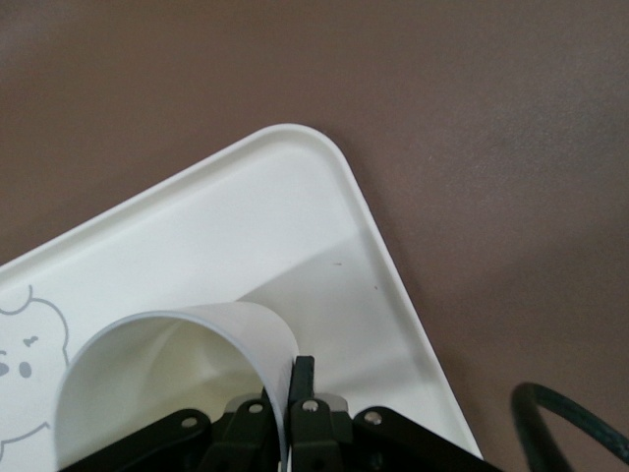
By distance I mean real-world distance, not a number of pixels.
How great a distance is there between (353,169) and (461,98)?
0.063 m

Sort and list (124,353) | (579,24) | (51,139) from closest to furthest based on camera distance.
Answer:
(124,353), (579,24), (51,139)

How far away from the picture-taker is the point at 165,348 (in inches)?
7.19

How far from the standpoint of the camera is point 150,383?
0.559 feet

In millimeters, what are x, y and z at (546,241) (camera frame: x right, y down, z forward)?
(109, 2, 179)

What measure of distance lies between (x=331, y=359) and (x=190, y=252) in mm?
94

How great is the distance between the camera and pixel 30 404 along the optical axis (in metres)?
0.222

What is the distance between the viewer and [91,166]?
0.218 m

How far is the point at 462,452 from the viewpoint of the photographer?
0.309 ft

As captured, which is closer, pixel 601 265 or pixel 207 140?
pixel 601 265

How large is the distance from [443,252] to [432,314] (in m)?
0.031

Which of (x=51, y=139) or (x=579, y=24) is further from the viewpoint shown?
(x=51, y=139)

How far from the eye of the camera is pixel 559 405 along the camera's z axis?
17.2cm

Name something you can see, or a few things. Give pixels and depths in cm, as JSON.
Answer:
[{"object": "tray", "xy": [295, 226], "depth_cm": 19.5}, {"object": "cup", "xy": [148, 373], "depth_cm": 17.0}]

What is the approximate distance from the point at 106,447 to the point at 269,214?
12.3 cm

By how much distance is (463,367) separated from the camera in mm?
184

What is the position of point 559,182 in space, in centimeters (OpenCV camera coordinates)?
(11.4, -2.6, 17.8)

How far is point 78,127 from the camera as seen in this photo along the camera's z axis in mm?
220
